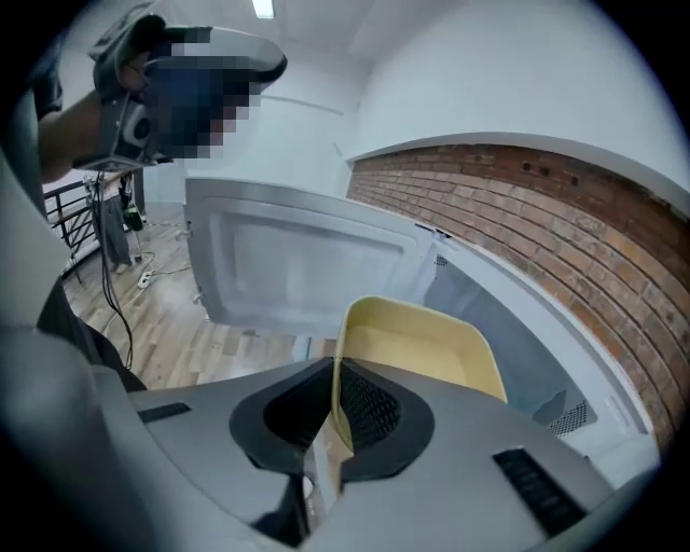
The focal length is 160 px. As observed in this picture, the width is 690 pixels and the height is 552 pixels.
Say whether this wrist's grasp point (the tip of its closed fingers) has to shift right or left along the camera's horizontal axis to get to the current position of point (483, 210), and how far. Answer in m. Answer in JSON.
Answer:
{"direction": "right", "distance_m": 0.599}

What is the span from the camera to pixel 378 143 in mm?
1160

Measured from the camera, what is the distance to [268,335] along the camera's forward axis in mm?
1045

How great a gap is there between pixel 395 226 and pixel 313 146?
2.629 m

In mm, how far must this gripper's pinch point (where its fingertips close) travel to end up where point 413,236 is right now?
190

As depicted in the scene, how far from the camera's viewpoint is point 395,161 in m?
1.184

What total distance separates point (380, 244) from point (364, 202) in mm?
1688

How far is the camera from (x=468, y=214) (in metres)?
0.610

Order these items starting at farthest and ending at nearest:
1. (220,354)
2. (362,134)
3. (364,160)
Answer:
1. (364,160)
2. (362,134)
3. (220,354)

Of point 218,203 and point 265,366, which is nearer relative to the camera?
point 218,203

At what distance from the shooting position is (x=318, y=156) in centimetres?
208.6

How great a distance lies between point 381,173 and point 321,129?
55.13 inches

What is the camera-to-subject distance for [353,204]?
182mm

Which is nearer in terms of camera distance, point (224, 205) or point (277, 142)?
point (224, 205)

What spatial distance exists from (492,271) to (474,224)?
2.056 feet

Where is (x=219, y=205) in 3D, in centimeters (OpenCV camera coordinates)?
(-14.5, -8.5, 15.4)

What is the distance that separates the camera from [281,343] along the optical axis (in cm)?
103.1

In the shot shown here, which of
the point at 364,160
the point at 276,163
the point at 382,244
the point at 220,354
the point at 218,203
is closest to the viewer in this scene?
the point at 218,203

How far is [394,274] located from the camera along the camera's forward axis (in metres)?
0.252

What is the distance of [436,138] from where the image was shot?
61.9cm

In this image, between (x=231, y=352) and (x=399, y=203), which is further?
(x=399, y=203)

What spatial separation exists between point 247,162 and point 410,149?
2.229m

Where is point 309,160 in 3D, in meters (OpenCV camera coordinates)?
(-0.501, -1.754, 2.089)

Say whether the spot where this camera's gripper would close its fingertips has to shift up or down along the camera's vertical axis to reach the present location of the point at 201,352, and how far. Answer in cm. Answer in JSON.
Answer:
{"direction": "down", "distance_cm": 40.9}

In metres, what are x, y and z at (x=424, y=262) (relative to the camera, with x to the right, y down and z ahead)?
(0.129, -0.025, 0.246)

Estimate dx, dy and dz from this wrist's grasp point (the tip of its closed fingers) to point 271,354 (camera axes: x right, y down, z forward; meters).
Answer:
(-0.459, 0.436, 0.837)

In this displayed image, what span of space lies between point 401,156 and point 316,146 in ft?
5.155
